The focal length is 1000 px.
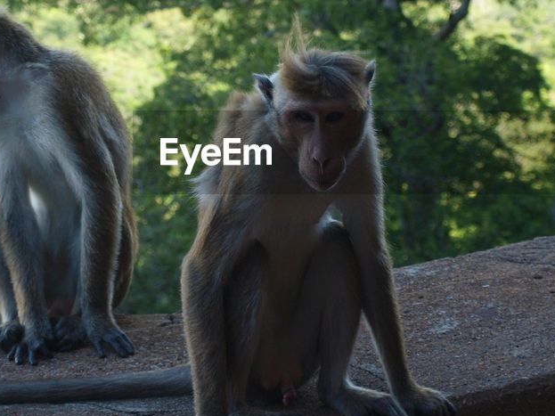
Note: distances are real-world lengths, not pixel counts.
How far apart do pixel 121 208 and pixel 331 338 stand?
135cm

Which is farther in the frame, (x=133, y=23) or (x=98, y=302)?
(x=133, y=23)

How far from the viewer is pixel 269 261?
8.48 ft

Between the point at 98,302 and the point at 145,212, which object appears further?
the point at 145,212

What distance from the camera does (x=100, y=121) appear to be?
3.77 meters

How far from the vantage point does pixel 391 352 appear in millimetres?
2628

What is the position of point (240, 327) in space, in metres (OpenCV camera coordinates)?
(-0.09, 0.30, 2.54)

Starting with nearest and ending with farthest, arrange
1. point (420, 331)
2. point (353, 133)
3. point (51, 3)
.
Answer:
point (353, 133), point (420, 331), point (51, 3)

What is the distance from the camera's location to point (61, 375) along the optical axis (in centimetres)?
323

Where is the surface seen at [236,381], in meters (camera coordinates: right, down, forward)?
(-0.10, 0.44, 2.57)

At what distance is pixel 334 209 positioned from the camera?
2693mm

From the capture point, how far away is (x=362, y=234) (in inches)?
104

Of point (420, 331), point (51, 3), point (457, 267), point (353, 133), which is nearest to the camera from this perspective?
point (353, 133)

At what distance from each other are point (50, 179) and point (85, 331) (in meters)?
0.63

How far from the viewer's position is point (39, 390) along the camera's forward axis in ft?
9.51

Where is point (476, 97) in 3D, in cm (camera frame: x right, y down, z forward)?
(223, -124, 1118)

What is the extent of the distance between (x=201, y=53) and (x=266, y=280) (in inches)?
382

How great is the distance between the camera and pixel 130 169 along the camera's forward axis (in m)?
4.04

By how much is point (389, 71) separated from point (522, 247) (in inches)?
277

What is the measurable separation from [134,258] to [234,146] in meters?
1.55

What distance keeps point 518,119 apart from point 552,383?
931 cm

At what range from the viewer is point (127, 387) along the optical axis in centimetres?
288

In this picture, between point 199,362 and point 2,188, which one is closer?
point 199,362
